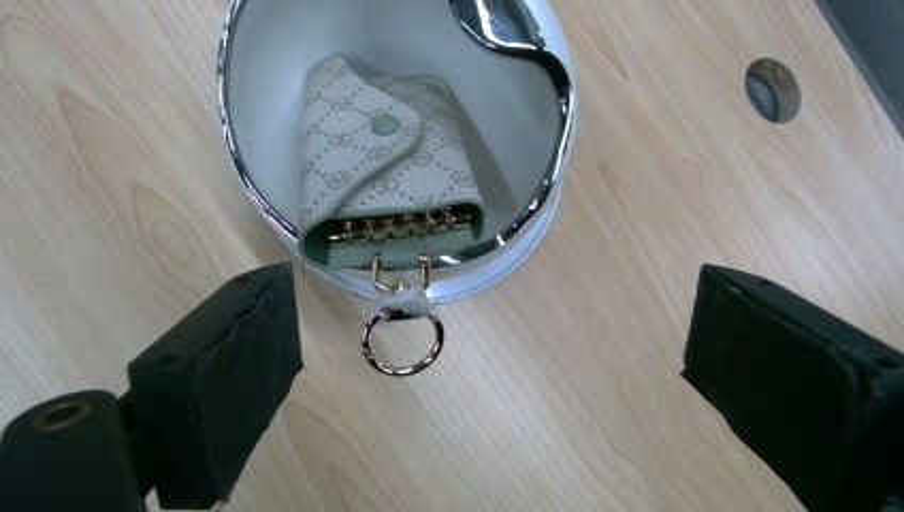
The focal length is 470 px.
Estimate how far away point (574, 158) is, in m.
0.28
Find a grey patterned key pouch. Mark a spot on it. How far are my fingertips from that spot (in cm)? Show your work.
Where the fingertips would meet: at (487, 282), depth ≈ 11.2 cm
Grey patterned key pouch: at (391, 197), depth ≈ 15.4 cm
Ahead = object depth - fingertip depth = 15.4 - 11.2 = 4.2 cm
Right of the fingertips ≈ -2.9 cm
Down from the fingertips ≈ -2.6 cm
Distance = sqrt(ahead^2 + right^2 + down^2) = sqrt(4.2^2 + (-2.9)^2 + (-2.6)^2) = 5.7 cm
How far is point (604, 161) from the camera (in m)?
0.29
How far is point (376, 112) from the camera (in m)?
0.18
